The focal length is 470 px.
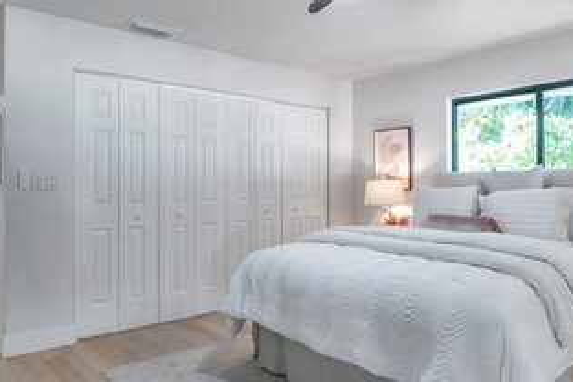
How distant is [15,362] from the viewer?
11.9 feet

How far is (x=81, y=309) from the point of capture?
13.3 feet

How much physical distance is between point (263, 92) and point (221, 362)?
8.74 ft

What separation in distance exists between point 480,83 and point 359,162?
71.3 inches

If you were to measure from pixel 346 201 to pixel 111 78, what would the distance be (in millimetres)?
2698

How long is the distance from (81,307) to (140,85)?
1.82m

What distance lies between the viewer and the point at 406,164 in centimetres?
479

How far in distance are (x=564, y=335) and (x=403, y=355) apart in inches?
27.8

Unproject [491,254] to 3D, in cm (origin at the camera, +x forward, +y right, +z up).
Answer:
(220, 103, -32)

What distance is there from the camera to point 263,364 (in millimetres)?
3045

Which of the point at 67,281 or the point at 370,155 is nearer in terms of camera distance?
the point at 67,281

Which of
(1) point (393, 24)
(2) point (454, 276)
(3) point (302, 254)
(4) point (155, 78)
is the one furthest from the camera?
(4) point (155, 78)

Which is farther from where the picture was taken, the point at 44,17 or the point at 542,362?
the point at 44,17

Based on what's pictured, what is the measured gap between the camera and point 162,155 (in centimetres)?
439

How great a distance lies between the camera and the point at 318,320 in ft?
7.86

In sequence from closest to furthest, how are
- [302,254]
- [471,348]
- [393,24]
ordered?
[471,348] < [302,254] < [393,24]

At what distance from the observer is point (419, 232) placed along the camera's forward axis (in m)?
3.07

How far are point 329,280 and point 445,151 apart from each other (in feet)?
8.44

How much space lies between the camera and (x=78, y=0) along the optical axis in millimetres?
3576

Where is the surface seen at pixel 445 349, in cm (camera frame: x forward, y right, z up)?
(173, 62, -61)

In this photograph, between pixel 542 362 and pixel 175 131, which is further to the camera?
pixel 175 131

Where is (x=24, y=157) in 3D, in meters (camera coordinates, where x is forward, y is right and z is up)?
(3.84, -1.75, 0.24)

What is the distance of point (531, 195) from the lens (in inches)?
119
